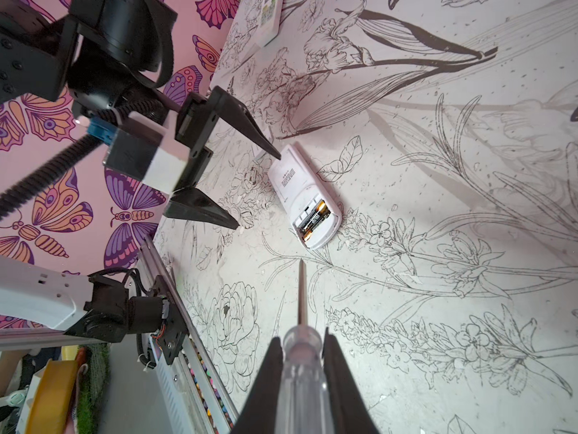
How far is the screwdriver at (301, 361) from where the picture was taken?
3.1 inches, roughly.
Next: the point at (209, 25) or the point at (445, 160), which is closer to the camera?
The point at (445, 160), it seems.
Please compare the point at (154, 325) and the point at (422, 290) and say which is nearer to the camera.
The point at (422, 290).
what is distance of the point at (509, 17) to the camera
Close to 7.4 inches.
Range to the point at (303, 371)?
Somewhere near 3.0 inches.
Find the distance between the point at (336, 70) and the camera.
Depth: 12.7 inches.
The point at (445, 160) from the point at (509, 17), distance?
It's about 4.7 inches.
